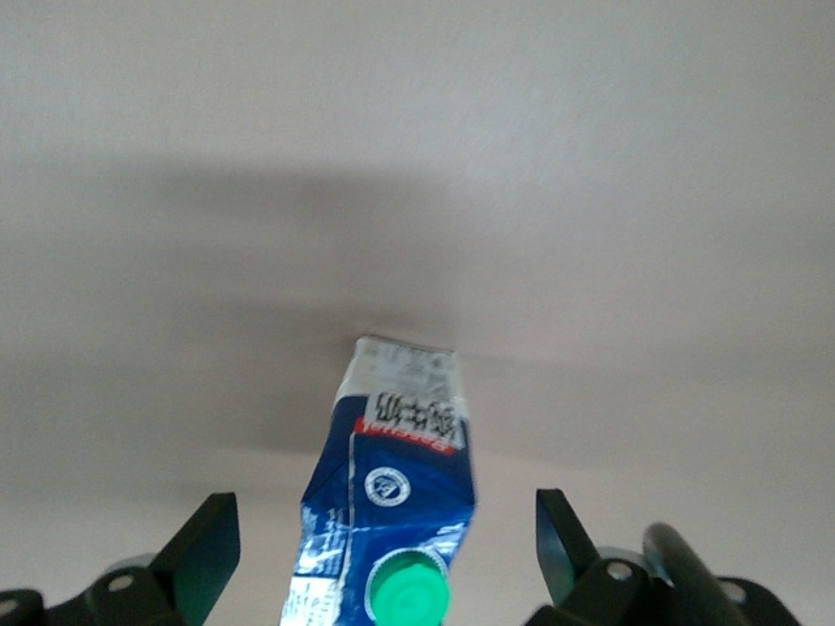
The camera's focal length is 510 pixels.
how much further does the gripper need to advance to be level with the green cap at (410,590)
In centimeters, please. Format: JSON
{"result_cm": 2.4}
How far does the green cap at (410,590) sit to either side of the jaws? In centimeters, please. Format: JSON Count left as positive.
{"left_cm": -0.7}
